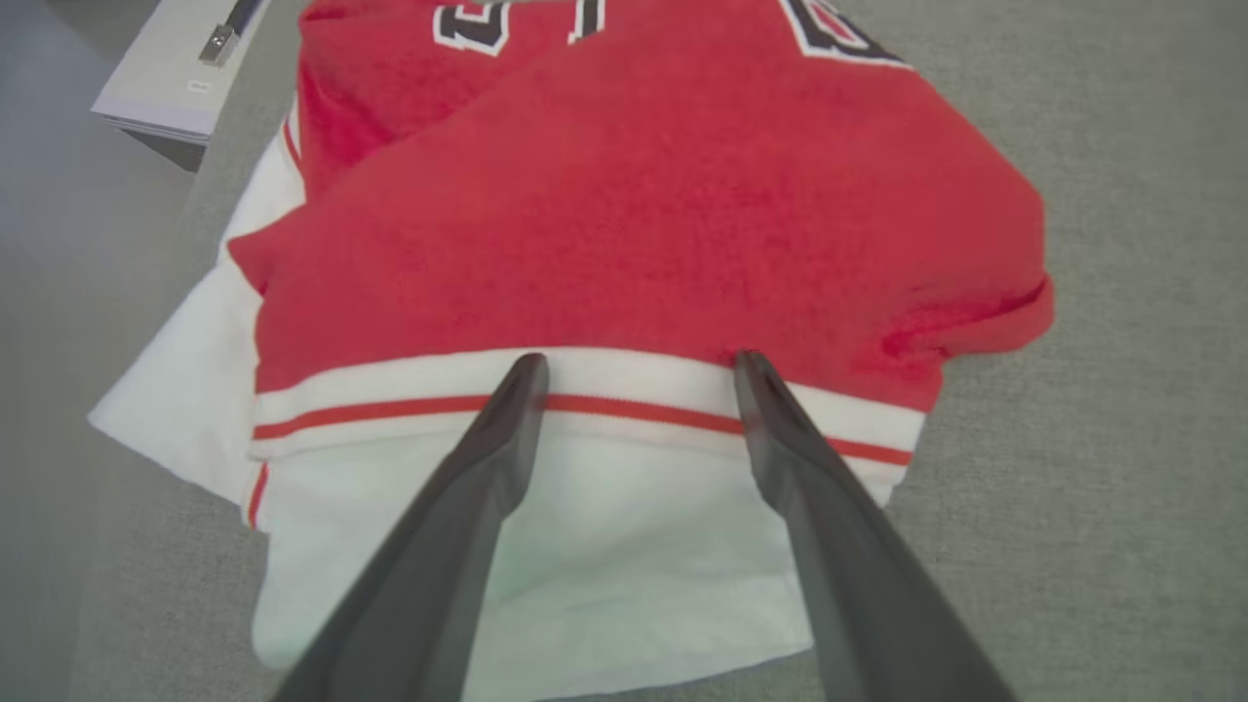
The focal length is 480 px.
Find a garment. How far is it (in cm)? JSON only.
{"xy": [639, 186], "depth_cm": 10.2}
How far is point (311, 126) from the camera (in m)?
0.14
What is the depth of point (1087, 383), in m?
0.13
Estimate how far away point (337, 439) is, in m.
0.10
